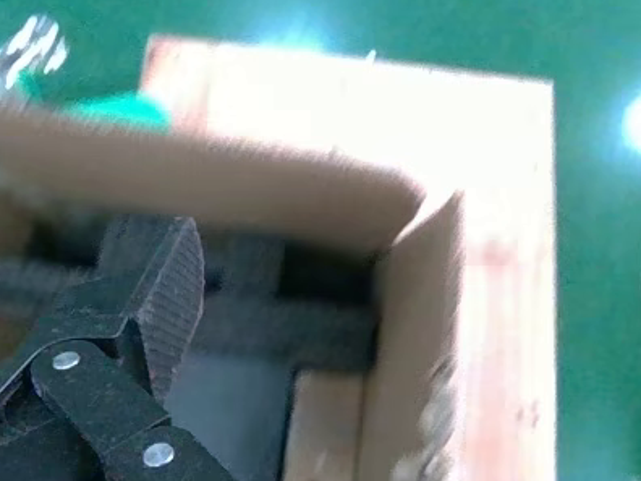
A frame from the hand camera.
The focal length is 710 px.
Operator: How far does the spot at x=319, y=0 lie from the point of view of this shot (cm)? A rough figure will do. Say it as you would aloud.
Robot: fifty-one centimetres
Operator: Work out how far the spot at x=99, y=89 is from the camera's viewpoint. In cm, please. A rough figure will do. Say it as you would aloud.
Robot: forty-nine centimetres
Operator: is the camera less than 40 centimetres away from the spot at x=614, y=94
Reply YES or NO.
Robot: NO
